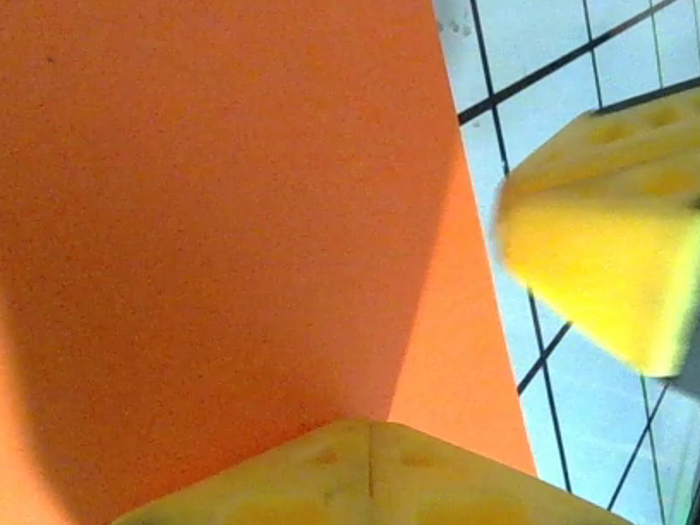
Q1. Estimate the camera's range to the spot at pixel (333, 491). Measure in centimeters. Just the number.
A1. 7.4

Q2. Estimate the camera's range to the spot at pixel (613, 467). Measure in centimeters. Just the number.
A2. 32.4

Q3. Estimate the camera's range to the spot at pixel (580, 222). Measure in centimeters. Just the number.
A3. 12.3

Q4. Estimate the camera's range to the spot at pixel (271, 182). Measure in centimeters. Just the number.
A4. 8.4

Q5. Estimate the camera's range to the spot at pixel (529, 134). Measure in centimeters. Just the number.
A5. 24.9

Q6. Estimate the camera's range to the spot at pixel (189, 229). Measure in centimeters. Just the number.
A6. 7.8

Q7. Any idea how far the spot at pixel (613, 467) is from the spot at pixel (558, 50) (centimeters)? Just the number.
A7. 19.4

